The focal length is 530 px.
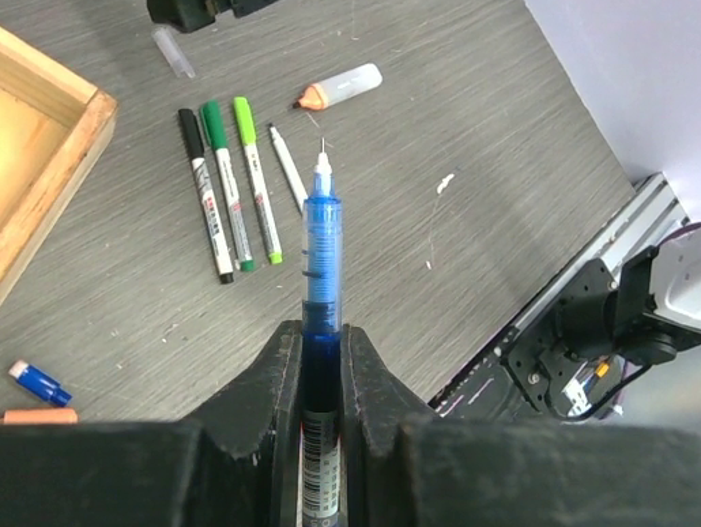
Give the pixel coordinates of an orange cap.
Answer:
(38, 417)

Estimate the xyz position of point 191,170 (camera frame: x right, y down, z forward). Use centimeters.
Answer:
(-12.5, -7.2, 41.3)

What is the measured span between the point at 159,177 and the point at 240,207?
0.064 meters

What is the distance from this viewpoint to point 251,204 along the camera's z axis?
1.418 feet

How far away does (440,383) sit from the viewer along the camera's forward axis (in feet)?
1.588

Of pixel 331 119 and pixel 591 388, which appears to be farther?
pixel 591 388

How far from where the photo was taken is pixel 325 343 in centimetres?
13.0

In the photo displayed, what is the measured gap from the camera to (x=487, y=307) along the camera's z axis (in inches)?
20.98

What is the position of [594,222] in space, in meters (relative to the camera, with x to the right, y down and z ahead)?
(0.290, -0.048, 0.649)

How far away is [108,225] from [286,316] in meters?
0.150

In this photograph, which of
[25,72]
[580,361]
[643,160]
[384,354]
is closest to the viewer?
[25,72]

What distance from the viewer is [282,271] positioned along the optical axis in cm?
43.2

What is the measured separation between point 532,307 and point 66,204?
44.3 cm

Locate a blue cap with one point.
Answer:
(38,383)

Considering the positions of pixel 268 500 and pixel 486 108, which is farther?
pixel 486 108

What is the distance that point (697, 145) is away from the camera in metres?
0.692

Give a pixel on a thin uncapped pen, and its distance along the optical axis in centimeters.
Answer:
(287, 169), 45.0 centimeters

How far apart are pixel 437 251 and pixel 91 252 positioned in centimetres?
30.5

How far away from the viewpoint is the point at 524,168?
608 millimetres

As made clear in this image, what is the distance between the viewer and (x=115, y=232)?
0.374 meters

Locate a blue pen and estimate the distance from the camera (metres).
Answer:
(321,237), 0.125 metres
